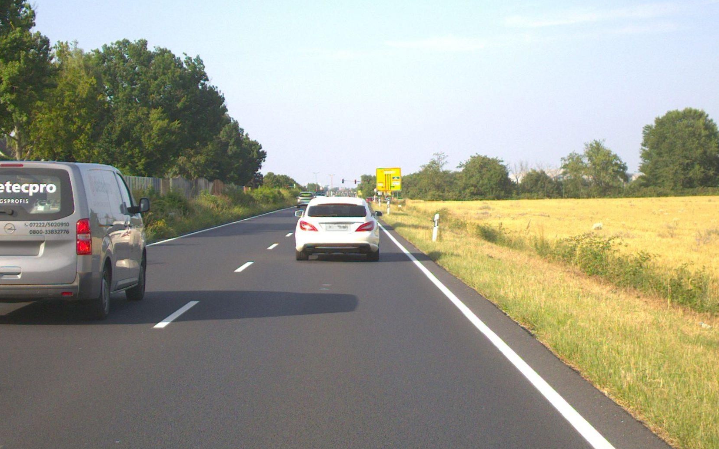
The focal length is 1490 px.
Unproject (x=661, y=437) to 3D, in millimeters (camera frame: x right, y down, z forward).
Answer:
(1947, 1366, 9597)

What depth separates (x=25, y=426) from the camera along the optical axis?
32.1 ft

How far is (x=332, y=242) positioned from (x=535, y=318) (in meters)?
14.3

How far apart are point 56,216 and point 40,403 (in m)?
4.93

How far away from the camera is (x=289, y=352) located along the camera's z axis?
14.4 m

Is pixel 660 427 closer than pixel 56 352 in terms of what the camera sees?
Yes

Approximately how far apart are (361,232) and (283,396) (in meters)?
20.3

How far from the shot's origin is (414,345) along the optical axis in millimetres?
14995

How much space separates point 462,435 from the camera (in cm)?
958

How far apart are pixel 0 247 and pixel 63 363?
8.28 ft

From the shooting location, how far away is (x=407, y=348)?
1468cm

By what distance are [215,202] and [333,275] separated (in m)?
43.8

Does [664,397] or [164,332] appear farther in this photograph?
[164,332]

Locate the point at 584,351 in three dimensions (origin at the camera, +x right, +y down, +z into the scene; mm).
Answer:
(2058, 1155, 13657)

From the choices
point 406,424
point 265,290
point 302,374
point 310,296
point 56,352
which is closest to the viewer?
point 406,424

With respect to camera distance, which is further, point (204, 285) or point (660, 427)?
point (204, 285)

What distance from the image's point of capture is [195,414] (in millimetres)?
10374

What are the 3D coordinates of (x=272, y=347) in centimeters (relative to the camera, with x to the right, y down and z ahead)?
(-86, 121, 1484)

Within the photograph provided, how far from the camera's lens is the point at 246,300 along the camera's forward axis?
21182mm

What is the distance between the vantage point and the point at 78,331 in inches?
641

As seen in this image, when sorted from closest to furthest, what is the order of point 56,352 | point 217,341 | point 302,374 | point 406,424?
point 406,424 < point 302,374 < point 56,352 < point 217,341

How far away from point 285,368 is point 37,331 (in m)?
4.46

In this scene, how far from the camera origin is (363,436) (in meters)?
9.50
